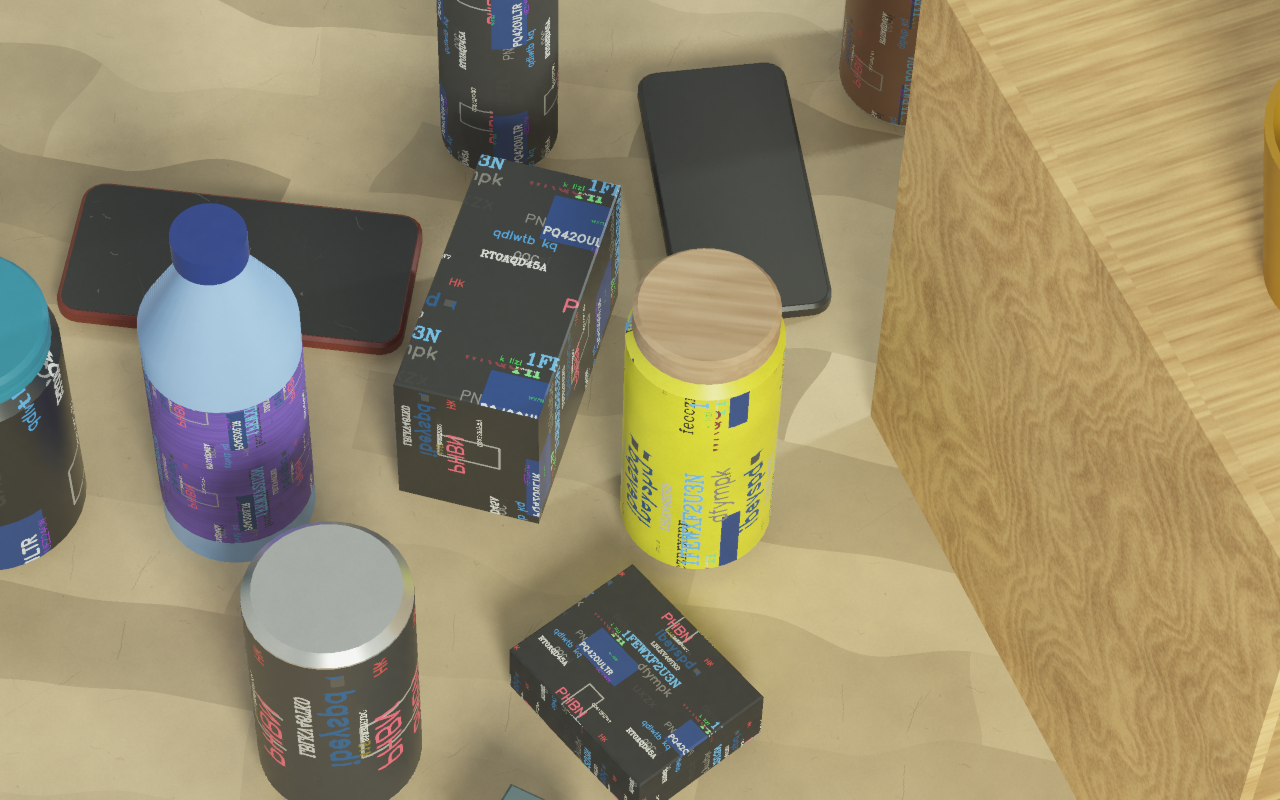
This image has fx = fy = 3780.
Side to side, the width of the jar located at [701, 408] is about 0.06 metres.
The depth of the bottle located at [226, 391] is 1.48 metres.
The jar located at [701, 408] is at a depth of 1.48 metres.
The camera sees the phone located at [303, 243] at a depth of 1.67 metres.
